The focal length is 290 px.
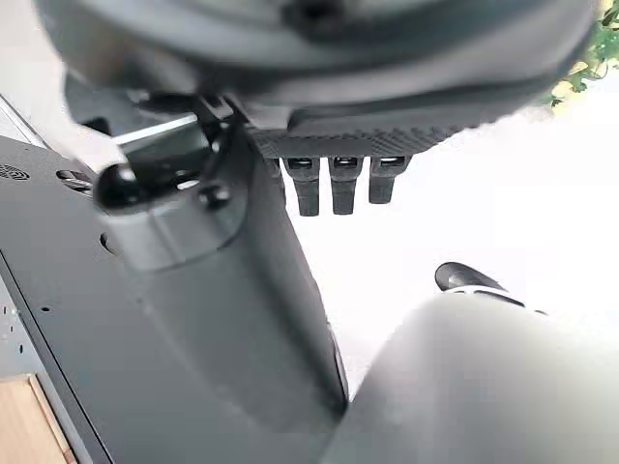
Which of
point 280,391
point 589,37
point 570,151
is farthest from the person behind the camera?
point 570,151

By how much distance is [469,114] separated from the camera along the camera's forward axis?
0.202 ft

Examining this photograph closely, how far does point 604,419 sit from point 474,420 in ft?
0.141

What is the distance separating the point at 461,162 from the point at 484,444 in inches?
22.48

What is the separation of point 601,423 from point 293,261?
0.339 ft

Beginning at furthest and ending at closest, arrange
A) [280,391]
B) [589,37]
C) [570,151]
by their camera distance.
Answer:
[570,151] > [280,391] > [589,37]

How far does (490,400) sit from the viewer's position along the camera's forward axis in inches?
3.36

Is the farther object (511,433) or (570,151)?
(570,151)

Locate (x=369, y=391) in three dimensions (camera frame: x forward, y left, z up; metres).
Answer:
(0.098, -0.021, -0.051)

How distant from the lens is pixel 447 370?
0.094 m

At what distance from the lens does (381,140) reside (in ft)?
0.270

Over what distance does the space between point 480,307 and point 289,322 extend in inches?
3.64

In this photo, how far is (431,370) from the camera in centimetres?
9.5

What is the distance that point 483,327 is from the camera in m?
0.111

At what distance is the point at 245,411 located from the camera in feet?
0.258

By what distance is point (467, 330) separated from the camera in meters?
0.110

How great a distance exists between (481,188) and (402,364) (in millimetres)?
549

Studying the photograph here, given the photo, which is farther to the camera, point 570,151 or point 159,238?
point 570,151

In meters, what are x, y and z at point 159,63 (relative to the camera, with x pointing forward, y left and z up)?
(0.047, 0.024, 0.028)

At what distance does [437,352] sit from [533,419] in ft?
0.098

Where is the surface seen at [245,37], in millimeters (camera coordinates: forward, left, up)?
(43, 9, 30)

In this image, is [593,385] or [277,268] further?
[593,385]

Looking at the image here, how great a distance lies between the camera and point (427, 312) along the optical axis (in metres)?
0.120
